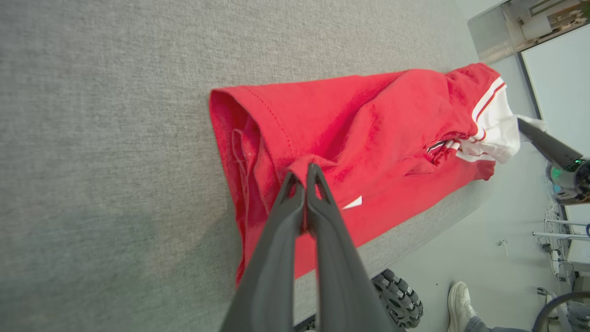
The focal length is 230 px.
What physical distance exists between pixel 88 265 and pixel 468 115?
0.363 metres

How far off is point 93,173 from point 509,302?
6.546ft

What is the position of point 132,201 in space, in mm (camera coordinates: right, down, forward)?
(-78, 21, 106)

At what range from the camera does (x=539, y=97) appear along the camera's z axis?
2862 mm

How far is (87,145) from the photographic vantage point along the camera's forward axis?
97mm

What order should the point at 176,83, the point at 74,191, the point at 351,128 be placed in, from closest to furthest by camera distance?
1. the point at 74,191
2. the point at 176,83
3. the point at 351,128

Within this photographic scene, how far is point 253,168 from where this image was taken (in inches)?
4.86

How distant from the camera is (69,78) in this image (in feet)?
0.312

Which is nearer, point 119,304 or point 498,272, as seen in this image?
point 119,304

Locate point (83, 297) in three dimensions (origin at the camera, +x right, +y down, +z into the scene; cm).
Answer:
(-9.4, 6.2, 9.3)

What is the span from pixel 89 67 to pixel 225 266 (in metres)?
0.122

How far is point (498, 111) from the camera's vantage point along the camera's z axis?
0.294 meters

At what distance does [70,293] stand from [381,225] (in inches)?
8.12

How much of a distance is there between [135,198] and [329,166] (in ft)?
0.323

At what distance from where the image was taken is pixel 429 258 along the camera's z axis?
866mm

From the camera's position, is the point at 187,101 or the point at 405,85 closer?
the point at 187,101

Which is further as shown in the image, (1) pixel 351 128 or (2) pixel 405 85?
(2) pixel 405 85

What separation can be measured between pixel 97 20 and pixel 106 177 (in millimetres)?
76

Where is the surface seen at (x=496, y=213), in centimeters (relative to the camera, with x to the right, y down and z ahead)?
(125.1, 34.1, 135.0)

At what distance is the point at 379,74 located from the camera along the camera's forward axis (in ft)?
0.678

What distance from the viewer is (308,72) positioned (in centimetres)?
17.0

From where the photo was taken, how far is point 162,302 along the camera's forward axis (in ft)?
0.363

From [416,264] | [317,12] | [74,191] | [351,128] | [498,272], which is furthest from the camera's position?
[498,272]
